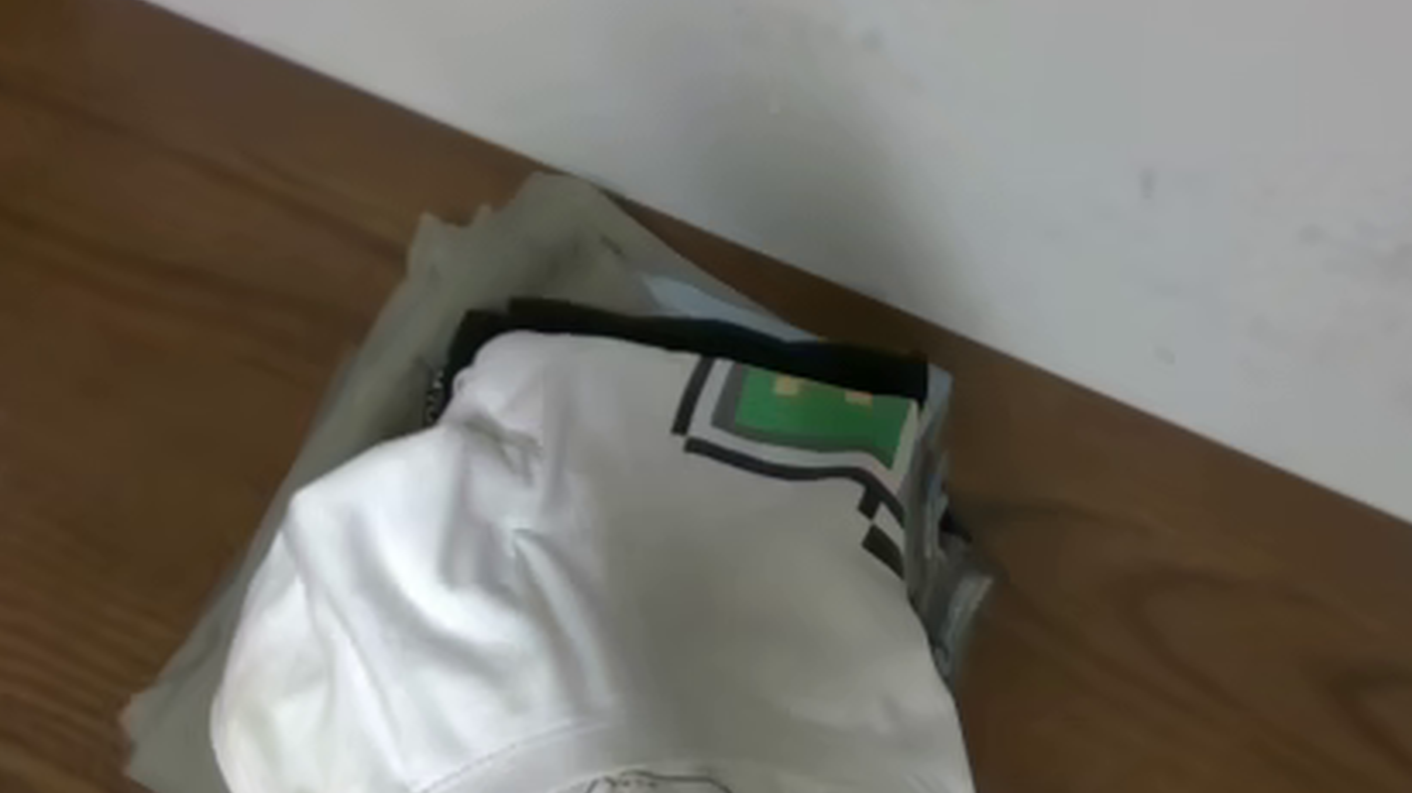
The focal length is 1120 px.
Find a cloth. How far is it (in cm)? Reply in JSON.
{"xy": [589, 719], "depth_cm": 33.1}
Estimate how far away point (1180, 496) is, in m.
0.56
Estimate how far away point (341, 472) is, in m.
0.34
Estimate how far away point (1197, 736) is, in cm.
50.8
